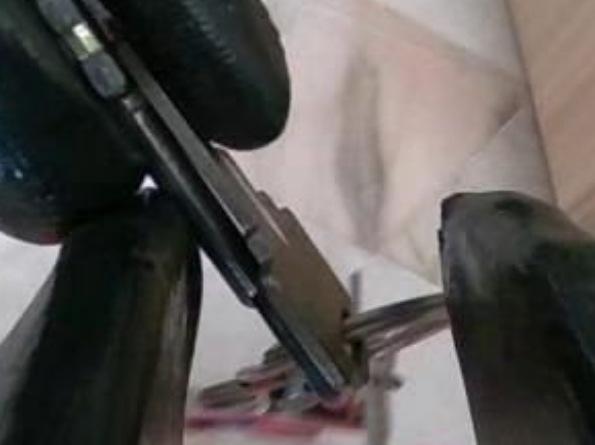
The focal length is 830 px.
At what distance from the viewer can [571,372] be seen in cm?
6.5

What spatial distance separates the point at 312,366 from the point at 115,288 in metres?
0.03

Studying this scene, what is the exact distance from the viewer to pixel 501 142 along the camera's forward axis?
0.97 metres

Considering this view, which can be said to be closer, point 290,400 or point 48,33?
point 48,33

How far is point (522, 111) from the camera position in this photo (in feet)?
3.24

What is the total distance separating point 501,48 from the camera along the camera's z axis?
1.02 metres

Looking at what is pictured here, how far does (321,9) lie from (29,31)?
94.0cm

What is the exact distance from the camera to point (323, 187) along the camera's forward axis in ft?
2.96

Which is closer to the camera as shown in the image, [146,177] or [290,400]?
[146,177]

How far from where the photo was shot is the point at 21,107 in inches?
3.13

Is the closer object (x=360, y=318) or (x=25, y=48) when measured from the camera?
(x=25, y=48)

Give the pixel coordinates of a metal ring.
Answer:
(368, 325)

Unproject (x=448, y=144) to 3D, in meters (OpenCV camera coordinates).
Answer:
(0.173, -0.090, 0.951)

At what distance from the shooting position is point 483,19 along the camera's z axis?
3.377ft

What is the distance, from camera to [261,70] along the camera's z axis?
0.09 metres

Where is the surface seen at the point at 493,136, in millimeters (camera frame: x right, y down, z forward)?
(230, -102, 968)

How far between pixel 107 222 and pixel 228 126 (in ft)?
0.06

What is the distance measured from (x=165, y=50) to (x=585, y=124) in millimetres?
774
